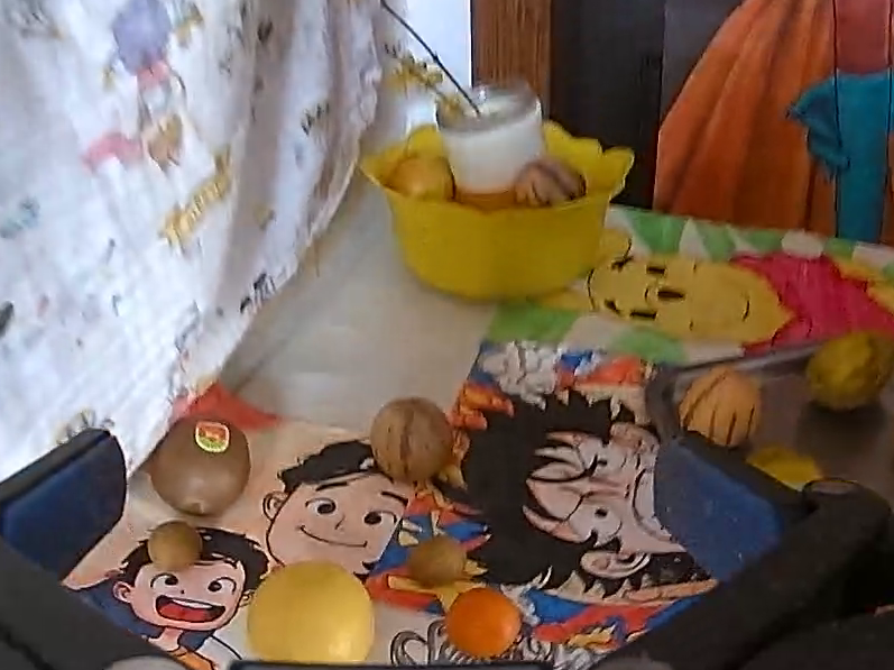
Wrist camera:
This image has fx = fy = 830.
Report the point-to-point distance between the yellow bowl near (x=496, y=244) and the cartoon-print mat near (x=561, y=513). In centimeters, please. Answer in a sentence. The segment joining the yellow bowl near (x=496, y=244) and the cartoon-print mat near (x=561, y=513) has a length of 22.8 centimetres.
Report the point-to-point distance between the white jar near (x=496, y=140) and the lemon near (x=311, y=613). In centimeters, please. Answer in a sentence. The segment joining the white jar near (x=496, y=140) and the lemon near (x=311, y=613) has a length of 38.0 centimetres.
Report the point-to-point distance between the yellow-green fruit near (x=849, y=367) and the walnut near (x=411, y=437). In centimeters, please. Answer in a sentence. The segment joining the yellow-green fruit near (x=849, y=367) and the walnut near (x=411, y=437) has a length of 27.7 centimetres.
Report the point-to-point distance between the kiwi near (x=200, y=464) and the striped fruit near (x=718, y=405). In centimeters, please. Answer in a sentence. The segment joining the kiwi near (x=200, y=464) and the striped fruit near (x=718, y=405) has a length of 29.8 centimetres.
depth check: the yellow bowl near (x=496, y=244) vs the lemon near (x=311, y=613), which is farther
Answer in a sentence. Of the yellow bowl near (x=496, y=244) and the lemon near (x=311, y=613), the one farther from the camera is the yellow bowl.
will need to grip the walnut near (x=411, y=437), how wide is it
In centimeters, please. Answer in a sentence. From the image, the width of the walnut near (x=411, y=437) is estimated at 4.8 centimetres.
